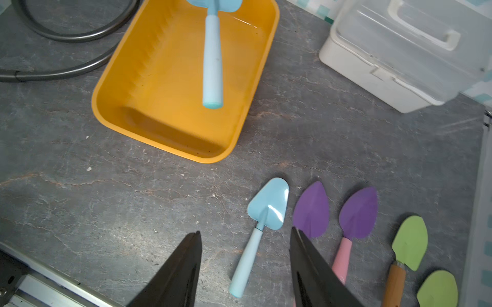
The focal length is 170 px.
Work out how far the gripper fingertips are from the purple leaf-bladed shovel at (357,215).
0.355 meters
To point the jaws dead-on at the pale blue shovel at (211,84), how much should they move horizontally and vertically in the end effector's frame?
0.038 meters to the left, then 0.061 meters up
How far is the pale blue shovel at (211,84) beyond where the jaws currently end, along the gripper axis?
0.146 meters
